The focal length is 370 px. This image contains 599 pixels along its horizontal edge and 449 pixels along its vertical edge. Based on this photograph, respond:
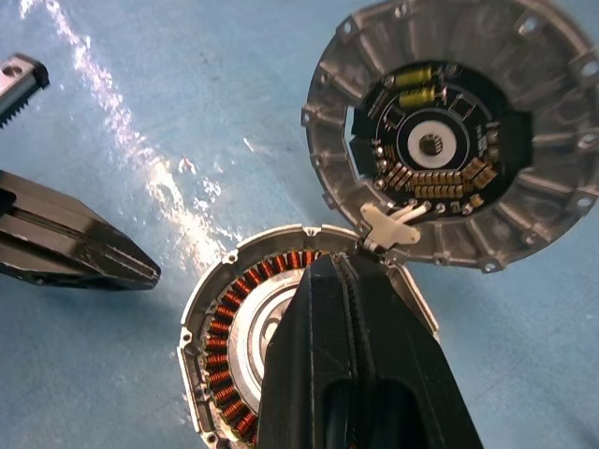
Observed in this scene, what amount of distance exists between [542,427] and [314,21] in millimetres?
282

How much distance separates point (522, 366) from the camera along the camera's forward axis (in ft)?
0.545

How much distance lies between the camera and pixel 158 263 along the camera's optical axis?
7.19 inches

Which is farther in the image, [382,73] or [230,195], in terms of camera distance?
[230,195]

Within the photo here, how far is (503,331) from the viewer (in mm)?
173

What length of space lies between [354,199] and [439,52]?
0.198ft

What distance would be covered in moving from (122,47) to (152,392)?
0.228 metres

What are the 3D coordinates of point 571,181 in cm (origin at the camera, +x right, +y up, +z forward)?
(7.7, 1.2, 10.3)

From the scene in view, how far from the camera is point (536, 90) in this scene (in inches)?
3.83

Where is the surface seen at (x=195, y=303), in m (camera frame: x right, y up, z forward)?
(-0.038, -0.030, 0.141)

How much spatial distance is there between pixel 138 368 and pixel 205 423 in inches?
2.07

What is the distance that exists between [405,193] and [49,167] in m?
0.194

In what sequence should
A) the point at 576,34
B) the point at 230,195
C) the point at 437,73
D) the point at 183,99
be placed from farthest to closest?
the point at 183,99 → the point at 230,195 → the point at 437,73 → the point at 576,34

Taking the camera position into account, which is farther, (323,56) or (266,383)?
(323,56)

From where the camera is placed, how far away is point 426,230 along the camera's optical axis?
0.452ft

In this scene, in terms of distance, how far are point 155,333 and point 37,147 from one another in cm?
13.7

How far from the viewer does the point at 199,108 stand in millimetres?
232

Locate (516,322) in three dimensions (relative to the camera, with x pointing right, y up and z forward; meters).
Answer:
(0.105, -0.047, 0.175)

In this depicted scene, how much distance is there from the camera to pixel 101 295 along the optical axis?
0.572 feet

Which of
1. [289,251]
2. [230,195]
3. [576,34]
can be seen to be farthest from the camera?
[230,195]

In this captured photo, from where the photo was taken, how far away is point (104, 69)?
246mm

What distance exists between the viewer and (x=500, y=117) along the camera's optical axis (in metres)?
0.108

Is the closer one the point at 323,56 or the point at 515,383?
the point at 323,56
